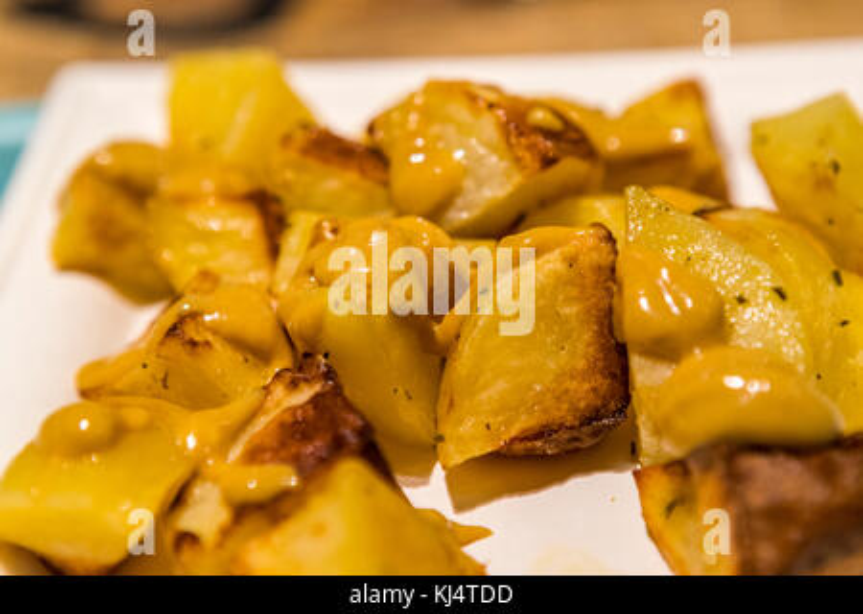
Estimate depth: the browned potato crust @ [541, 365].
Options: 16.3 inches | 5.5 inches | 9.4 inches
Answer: 9.4 inches
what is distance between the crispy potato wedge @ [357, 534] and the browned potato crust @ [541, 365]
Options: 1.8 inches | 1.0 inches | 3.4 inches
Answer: 1.8 inches
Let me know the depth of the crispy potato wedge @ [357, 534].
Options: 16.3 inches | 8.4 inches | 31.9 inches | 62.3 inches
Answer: 8.4 inches
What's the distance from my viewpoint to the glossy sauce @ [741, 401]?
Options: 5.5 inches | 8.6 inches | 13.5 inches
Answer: 8.6 inches
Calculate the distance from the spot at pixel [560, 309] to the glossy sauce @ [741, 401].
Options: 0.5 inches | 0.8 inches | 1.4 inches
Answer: 1.4 inches
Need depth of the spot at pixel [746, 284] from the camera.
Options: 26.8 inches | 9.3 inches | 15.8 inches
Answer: 9.3 inches
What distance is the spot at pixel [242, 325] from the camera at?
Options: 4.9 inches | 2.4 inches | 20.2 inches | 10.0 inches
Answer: 10.0 inches
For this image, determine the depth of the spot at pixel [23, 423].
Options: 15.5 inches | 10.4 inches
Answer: 10.4 inches
